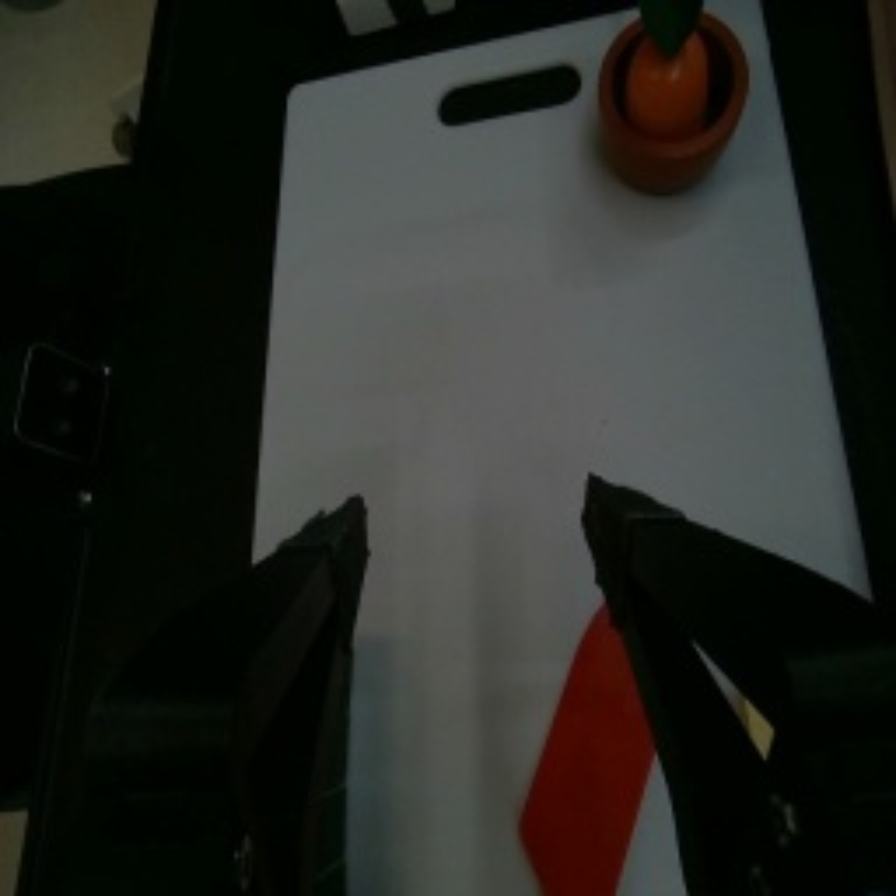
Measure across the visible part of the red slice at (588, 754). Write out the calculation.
Actual span ≈ 4.3 cm
Endpoints: (546, 742), (650, 772)
Span in pixels = √((650 − 546)² + (772 − 742)²) = 108 px
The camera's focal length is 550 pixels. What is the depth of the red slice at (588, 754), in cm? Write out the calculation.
Distance from the camera = focal length × actual span / span in pixels = 550 × 4.3 / 108 = 21.9 cm
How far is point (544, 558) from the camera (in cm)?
25.9
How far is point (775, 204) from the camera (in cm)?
28.0
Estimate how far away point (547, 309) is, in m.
0.292
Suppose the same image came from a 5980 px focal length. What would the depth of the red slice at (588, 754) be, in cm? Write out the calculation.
Distance from the camera = focal length × actual span / span in pixels = 5980 × 4.3 / 108 = 238.1 cm
